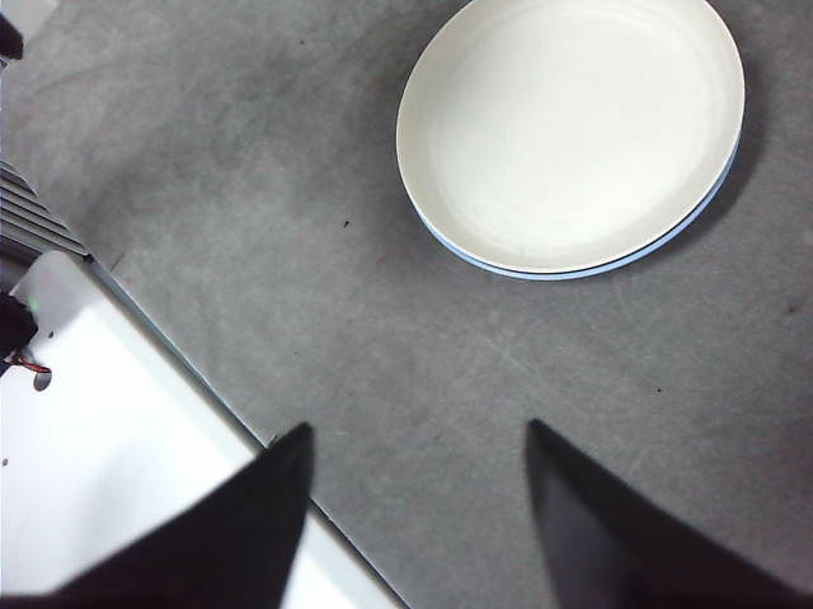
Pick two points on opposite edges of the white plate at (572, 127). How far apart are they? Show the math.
Real size ~ 19.8 cm
Edges: (396, 140), (738, 140)
Size in the image = 738 - 396 = 342 px
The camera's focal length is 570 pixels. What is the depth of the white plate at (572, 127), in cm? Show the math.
Depth = focal length * real size / size in the image = 570 * 19.8 / 342 = 33.0 cm
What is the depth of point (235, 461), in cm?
38.0
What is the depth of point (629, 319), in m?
0.324
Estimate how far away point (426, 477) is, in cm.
33.7
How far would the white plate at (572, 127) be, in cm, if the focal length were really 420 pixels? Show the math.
Depth = focal length * real size / size in the image = 420 * 19.8 / 342 = 24.3 cm
